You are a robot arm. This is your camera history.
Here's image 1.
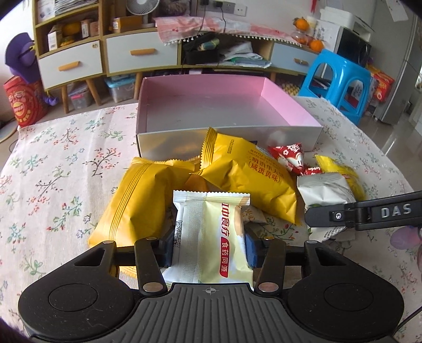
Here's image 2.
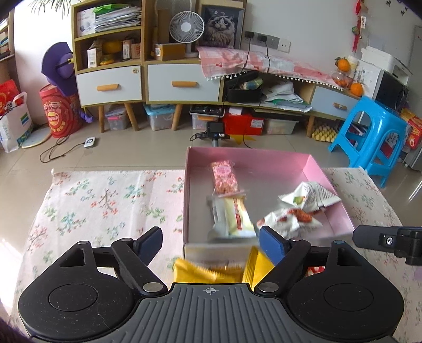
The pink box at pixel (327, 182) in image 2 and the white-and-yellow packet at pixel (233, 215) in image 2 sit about 7 in from each other.
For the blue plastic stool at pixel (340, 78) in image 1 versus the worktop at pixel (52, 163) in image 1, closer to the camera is the worktop.
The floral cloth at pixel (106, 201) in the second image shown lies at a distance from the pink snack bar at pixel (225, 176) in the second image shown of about 8 in.
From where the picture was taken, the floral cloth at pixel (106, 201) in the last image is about 12 in away.
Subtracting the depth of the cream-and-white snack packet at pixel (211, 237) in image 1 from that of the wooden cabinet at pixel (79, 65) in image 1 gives 22 in.
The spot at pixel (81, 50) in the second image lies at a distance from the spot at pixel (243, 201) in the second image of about 42 in.
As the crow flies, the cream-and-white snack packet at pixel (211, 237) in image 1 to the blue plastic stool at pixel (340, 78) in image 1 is 43 in.
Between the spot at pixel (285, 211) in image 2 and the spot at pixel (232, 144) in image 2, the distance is 33 in.
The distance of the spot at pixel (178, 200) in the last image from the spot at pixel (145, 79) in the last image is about 31 in.
